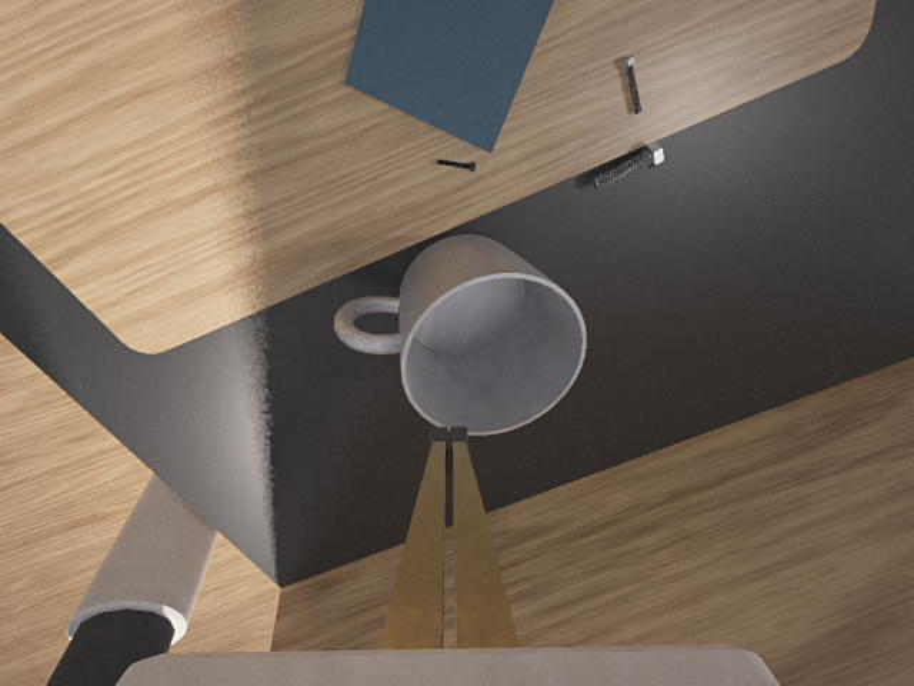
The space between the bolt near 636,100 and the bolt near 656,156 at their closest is 1.9 centimeters.
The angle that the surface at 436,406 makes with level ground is 88°.
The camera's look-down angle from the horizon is 57°.
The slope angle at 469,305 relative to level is 0°.
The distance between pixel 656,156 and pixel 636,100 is 3.3 centimeters.
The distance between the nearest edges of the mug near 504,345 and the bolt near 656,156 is 6.3 centimeters.
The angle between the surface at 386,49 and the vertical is 90°.
